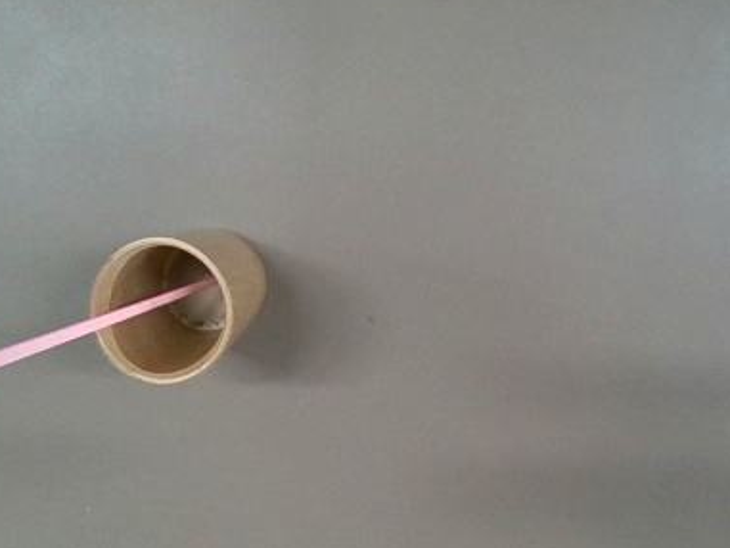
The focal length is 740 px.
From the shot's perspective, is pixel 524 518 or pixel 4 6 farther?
pixel 524 518

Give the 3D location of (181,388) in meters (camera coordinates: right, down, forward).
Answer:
(-0.137, 0.086, 0.555)

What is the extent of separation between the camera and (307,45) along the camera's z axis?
0.53 meters

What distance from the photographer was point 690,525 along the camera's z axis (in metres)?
0.56

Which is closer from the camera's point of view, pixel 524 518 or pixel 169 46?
pixel 169 46

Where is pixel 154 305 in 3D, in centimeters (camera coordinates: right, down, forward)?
(-12.0, 1.9, 43.2)

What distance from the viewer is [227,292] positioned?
1.380 ft

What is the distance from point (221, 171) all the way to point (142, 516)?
270 mm

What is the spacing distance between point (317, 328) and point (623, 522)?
0.29 m

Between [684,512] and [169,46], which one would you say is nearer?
[169,46]

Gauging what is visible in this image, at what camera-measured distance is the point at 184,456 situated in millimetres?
562

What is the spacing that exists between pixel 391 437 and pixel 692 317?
245 millimetres

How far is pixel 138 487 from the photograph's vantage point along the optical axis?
56.5cm

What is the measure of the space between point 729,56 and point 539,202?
16.6 cm

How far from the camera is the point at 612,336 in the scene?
54.6 centimetres

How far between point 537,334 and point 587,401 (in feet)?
0.22

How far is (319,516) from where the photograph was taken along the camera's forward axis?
56.6 cm

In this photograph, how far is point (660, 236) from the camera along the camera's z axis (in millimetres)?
537

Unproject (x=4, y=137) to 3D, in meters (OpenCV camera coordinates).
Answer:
(-0.248, -0.093, 0.536)

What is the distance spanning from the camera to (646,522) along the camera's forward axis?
56.3 centimetres

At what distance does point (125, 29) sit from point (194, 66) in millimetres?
51
